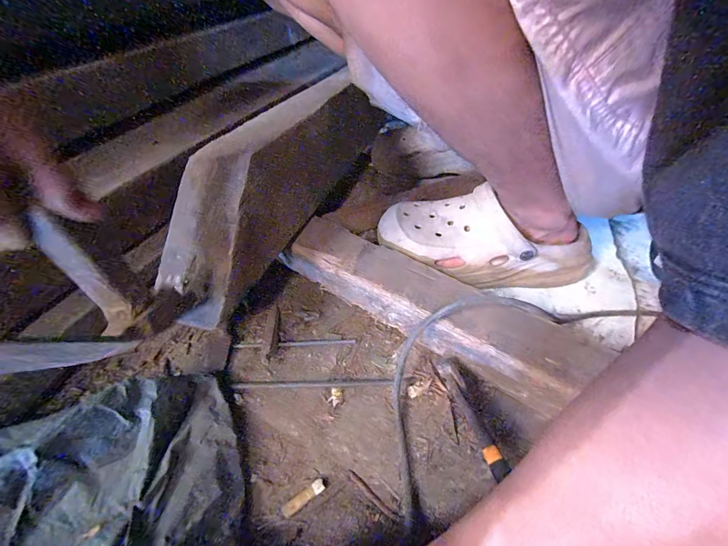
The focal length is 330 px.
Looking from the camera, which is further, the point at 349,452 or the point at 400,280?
the point at 400,280

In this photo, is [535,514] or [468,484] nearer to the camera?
[535,514]

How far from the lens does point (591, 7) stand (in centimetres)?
17.0

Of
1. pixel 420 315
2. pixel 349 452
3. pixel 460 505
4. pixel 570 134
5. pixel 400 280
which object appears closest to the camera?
pixel 570 134

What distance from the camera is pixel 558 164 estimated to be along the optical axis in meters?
0.281

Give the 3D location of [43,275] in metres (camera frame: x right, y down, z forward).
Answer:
(-0.329, 0.002, 0.342)

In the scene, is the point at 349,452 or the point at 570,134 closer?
the point at 570,134

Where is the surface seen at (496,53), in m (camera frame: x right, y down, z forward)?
(0.075, -0.125, 0.190)

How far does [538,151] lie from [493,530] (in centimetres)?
25.7

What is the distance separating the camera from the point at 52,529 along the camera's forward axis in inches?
9.67

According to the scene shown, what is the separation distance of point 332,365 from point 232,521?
0.517ft

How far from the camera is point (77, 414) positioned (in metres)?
0.261

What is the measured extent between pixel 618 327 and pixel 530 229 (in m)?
0.154

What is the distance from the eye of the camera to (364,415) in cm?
33.1

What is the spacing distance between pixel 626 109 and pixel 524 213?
0.156 metres

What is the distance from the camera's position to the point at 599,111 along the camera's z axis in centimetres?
21.3

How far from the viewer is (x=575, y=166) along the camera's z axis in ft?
0.907

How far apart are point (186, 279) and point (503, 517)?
31.2cm

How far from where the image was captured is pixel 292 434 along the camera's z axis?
12.60 inches

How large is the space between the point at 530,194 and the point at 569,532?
280mm

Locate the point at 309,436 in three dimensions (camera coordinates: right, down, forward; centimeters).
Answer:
(-5.2, 15.5, 31.8)

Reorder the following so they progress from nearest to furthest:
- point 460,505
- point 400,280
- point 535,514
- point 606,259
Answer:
point 535,514 → point 460,505 → point 400,280 → point 606,259

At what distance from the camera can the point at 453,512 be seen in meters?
0.265
